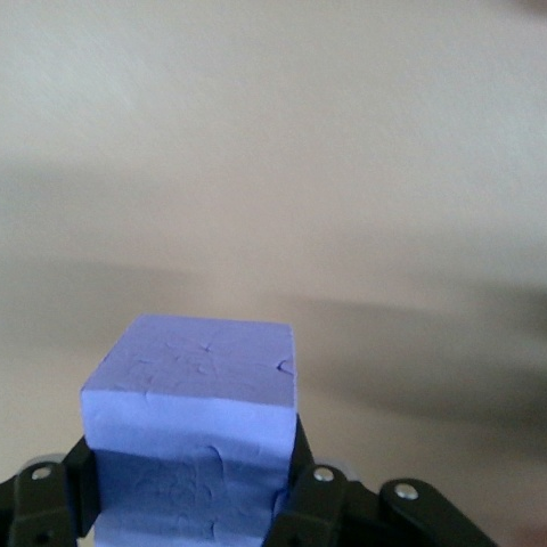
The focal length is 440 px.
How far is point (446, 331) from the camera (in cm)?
28.5
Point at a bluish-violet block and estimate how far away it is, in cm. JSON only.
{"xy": [189, 403], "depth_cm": 11.6}
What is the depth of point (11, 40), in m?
0.28
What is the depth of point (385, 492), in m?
0.11
